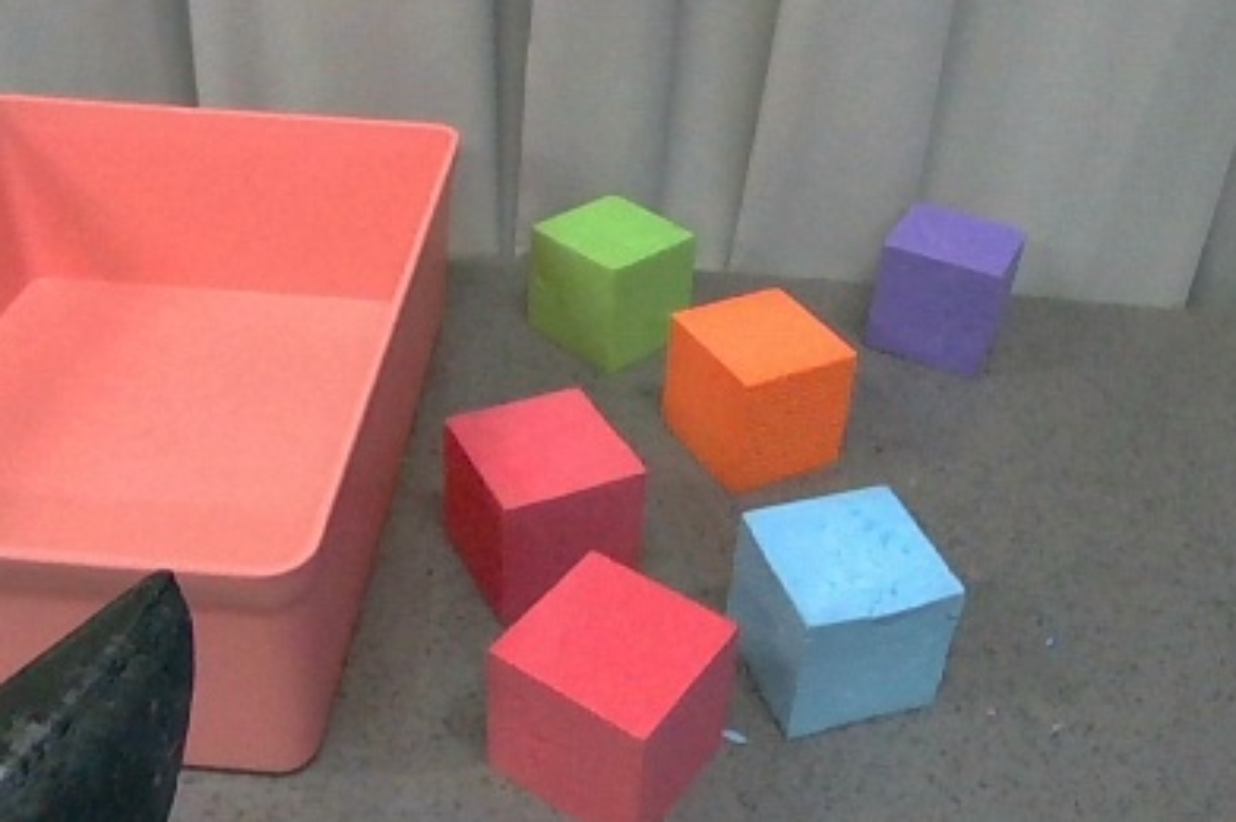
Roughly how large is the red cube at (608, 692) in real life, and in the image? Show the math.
True size ≈ 7.9 cm
Endpoints: (544, 797), (670, 593)
Apparent size = √((670 - 544)² + (797 - 593)²) = 240 px
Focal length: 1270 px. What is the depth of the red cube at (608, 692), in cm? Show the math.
Distance = focal length · true size / apparent size = 1270 · 7.9 / 240 = 41.8 cm
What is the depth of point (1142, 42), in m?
0.645
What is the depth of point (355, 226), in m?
0.658
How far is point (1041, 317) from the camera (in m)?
0.712
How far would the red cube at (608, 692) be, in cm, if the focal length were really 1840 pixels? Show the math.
Distance = focal length · true size / apparent size = 1840 · 7.9 / 240 = 60.6 cm
